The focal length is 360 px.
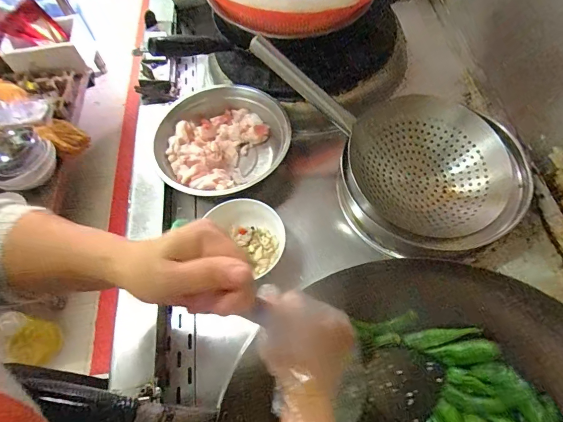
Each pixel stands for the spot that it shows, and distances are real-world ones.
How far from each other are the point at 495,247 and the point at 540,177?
14.9 cm

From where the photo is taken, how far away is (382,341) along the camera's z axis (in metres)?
0.456

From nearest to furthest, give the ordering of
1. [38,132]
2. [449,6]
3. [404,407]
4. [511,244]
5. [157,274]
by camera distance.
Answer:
[157,274] < [404,407] < [511,244] < [449,6] < [38,132]

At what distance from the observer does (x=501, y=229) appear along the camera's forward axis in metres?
0.563

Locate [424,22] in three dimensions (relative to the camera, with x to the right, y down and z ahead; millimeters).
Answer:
(391, -516, 977)

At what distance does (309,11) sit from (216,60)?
0.281 metres

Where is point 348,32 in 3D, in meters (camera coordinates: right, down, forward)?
(0.129, -0.341, 0.682)

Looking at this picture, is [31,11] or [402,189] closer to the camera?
[402,189]

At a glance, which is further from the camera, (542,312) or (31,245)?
(542,312)

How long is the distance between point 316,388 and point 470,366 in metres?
0.226

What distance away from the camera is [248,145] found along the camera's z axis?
2.535 ft

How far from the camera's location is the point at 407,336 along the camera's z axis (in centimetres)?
45.4

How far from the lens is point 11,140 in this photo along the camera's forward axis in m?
1.411

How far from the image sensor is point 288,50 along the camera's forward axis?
69.5cm

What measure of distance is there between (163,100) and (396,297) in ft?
2.199

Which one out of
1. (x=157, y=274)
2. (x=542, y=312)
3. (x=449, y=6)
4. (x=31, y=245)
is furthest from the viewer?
(x=449, y=6)

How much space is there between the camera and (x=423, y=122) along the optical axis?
693 millimetres

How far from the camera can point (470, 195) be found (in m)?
0.647

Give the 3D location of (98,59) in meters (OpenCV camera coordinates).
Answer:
(-0.987, -0.813, 1.919)

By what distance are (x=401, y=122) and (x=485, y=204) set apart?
8.48 inches

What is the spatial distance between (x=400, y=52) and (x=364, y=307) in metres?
0.599

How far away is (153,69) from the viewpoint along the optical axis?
80.9 cm

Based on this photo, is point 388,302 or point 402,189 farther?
point 402,189
